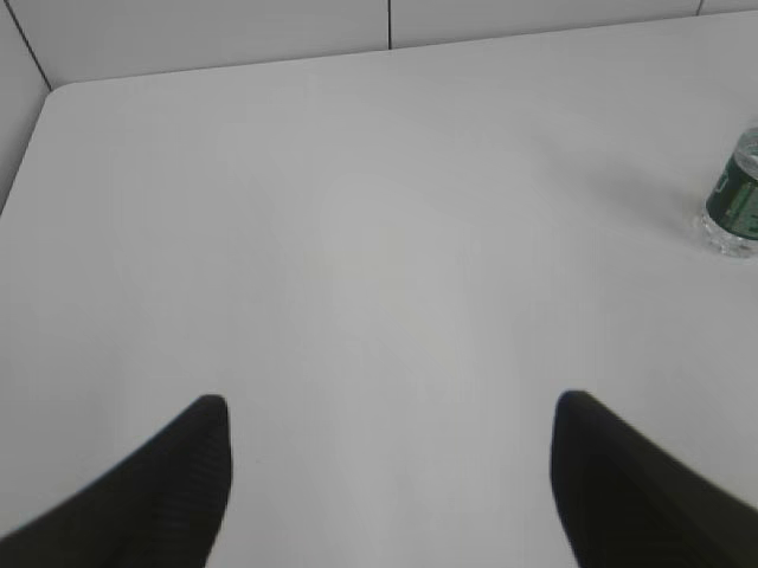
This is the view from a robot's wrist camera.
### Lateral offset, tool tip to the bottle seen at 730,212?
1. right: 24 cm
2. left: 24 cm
1

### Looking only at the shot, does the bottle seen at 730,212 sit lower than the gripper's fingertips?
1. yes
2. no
2

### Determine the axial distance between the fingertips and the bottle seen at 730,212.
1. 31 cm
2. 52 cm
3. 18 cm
1

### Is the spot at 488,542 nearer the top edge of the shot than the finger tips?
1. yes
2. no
2

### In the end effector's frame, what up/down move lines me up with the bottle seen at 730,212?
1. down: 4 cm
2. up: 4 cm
1

